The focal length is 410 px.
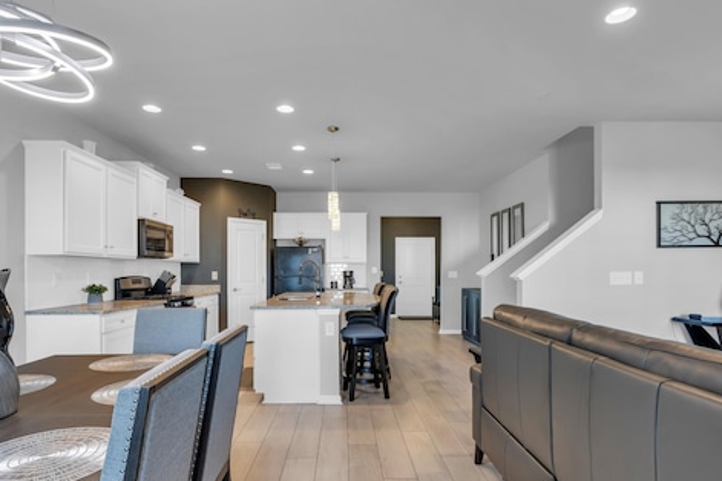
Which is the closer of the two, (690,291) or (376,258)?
(690,291)

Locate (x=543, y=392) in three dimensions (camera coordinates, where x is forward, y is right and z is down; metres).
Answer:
(1.66, 0.75, 0.63)

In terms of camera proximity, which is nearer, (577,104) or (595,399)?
(595,399)

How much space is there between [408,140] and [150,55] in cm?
270

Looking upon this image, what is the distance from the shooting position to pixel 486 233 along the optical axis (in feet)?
24.2

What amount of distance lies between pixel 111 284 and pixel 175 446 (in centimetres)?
411

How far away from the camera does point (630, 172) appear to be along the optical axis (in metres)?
4.21

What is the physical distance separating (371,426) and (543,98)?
3027mm

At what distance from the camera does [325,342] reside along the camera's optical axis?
3502 millimetres

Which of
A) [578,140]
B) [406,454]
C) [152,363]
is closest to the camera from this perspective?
[152,363]

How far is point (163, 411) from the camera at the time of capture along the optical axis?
80cm

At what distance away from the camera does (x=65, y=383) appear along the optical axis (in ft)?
5.11

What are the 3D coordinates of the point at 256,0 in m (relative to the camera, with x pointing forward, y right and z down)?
(2.22, -0.55, -1.24)

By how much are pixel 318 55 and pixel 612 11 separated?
1.71 metres

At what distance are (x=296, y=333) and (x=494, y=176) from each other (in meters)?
4.37

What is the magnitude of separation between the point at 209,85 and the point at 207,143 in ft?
5.11

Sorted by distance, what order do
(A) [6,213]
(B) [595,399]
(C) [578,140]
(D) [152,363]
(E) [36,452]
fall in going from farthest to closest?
(C) [578,140] > (A) [6,213] > (D) [152,363] > (B) [595,399] > (E) [36,452]

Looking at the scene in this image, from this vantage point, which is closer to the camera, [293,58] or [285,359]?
[293,58]

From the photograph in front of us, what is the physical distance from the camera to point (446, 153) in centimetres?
522

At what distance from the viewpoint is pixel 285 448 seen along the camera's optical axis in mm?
2568

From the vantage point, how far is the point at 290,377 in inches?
137

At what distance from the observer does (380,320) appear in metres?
3.83

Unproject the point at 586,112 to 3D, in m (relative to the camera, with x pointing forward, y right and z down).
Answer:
(3.98, 2.08, -1.17)
